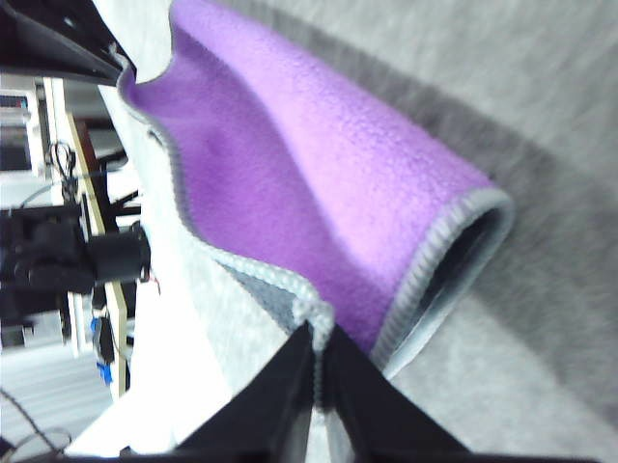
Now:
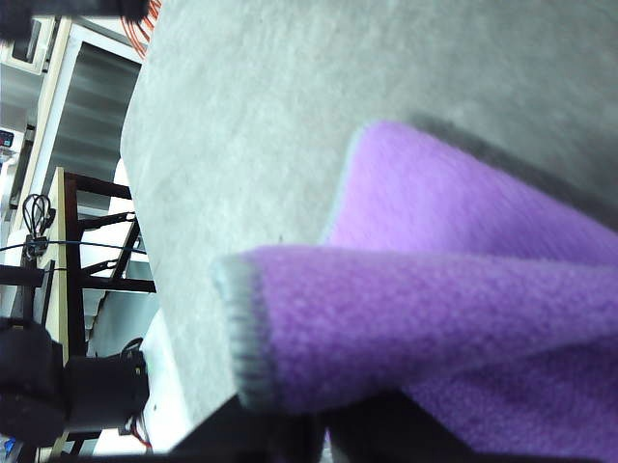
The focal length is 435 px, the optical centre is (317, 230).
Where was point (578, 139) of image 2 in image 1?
out of view
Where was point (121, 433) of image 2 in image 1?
[141, 280]
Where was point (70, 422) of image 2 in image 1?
[98, 277]
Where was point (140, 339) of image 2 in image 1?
[139, 220]
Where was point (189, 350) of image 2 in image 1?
[159, 208]
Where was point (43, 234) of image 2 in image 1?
[72, 174]
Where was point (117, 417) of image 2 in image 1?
[133, 269]
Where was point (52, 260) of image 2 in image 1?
[83, 194]
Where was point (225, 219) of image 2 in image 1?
hidden
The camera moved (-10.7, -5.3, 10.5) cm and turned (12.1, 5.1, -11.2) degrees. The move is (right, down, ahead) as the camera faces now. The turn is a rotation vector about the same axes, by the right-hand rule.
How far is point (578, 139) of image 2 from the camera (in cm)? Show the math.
Same point in image 1: out of view, so can't triangulate
Depth by eye ~ 12.9 cm
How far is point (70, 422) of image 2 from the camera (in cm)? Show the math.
Same point in image 1: (98, 277)
Lens distortion: small
With the camera's turn undone = (98, 277) rotated by (-12.1, -5.1, 11.2) degrees = (23, 326)
Shift in y = 326 - 422 = -96 px
Pixels from centre = 326 - 230 = 96 px
Depth = (focal length * move down - pixels from centre * move ahead) / shift = (435 * (-5.3) - 96 * 10.5) / (-96) = (-2305.5 - 1008) / (-96) = -3313.5 / (-96) = 34.5 cm
